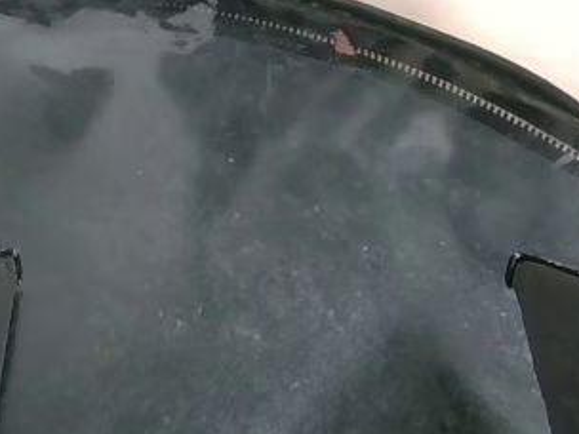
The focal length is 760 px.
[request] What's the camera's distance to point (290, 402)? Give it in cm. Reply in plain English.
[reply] From where the picture was taken, point (290, 402) is about 10.9 cm away.
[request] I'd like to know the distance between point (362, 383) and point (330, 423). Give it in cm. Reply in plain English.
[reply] The distance separating point (362, 383) and point (330, 423) is roughly 0.9 cm.
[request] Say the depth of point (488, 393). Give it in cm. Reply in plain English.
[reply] Along the camera's viewing axis, point (488, 393) is 11.6 cm out.
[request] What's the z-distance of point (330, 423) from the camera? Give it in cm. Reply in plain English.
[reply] From where the picture was taken, point (330, 423) is about 10.8 cm away.
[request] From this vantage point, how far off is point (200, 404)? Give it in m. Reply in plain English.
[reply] From where the picture was taken, point (200, 404) is about 0.105 m away.
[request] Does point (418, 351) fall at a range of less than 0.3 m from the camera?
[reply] Yes.
